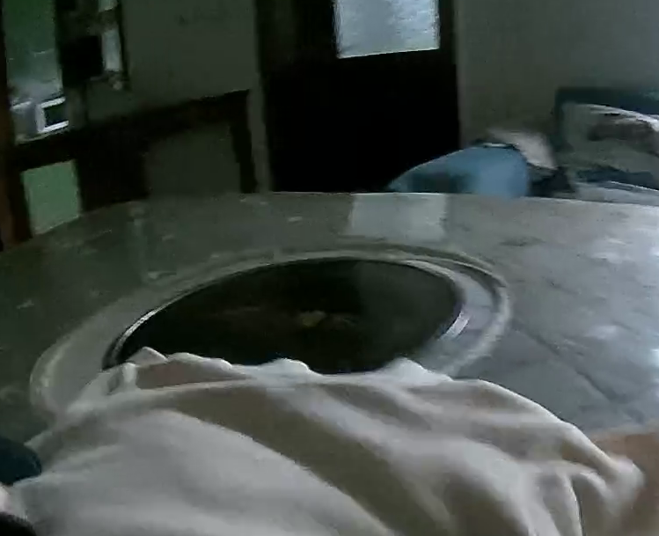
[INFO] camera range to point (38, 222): 373 cm
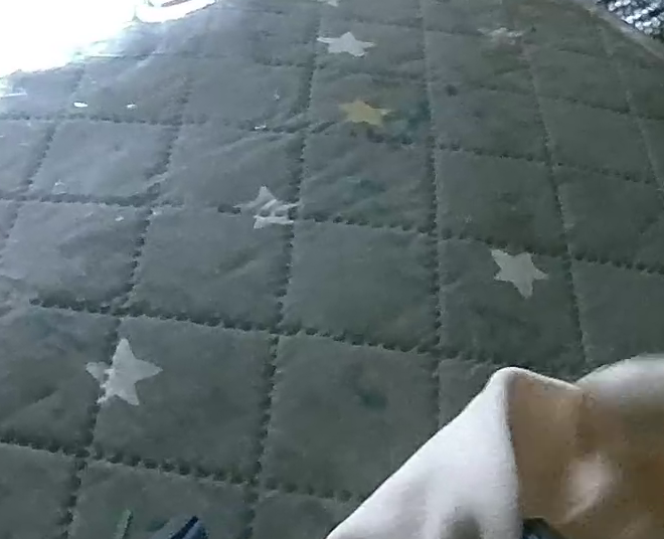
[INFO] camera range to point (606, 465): 15 cm
